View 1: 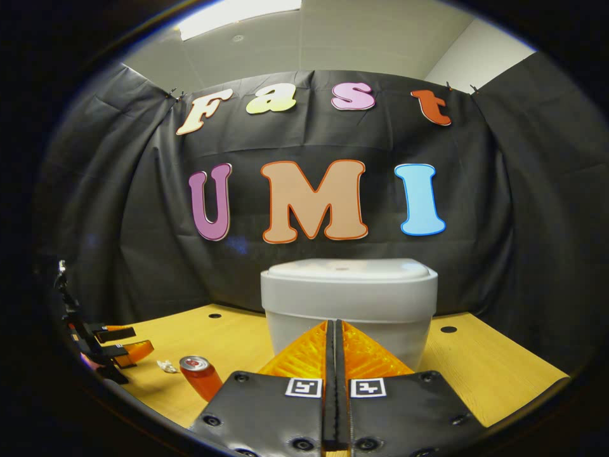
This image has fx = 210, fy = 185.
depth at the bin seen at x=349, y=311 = 0.170 m
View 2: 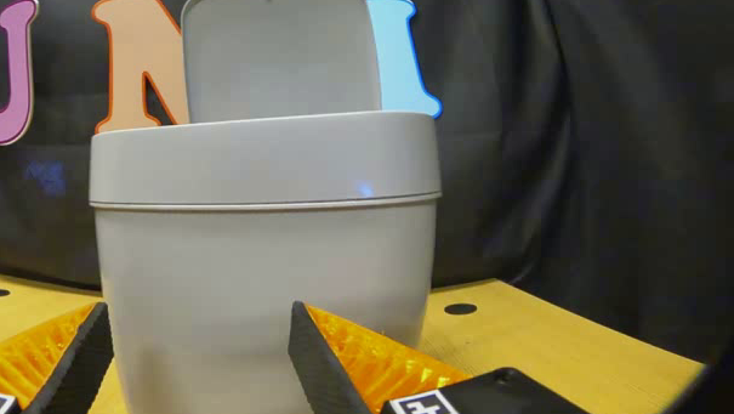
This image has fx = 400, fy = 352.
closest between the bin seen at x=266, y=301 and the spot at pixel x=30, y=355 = The spot at pixel x=30, y=355
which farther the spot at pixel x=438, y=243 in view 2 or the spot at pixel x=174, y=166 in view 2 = The spot at pixel x=438, y=243 in view 2
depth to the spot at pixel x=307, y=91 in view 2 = 0.339 m
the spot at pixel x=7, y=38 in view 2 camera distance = 0.413 m
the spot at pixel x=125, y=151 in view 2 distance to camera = 0.164 m
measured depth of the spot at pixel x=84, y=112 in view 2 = 0.513 m
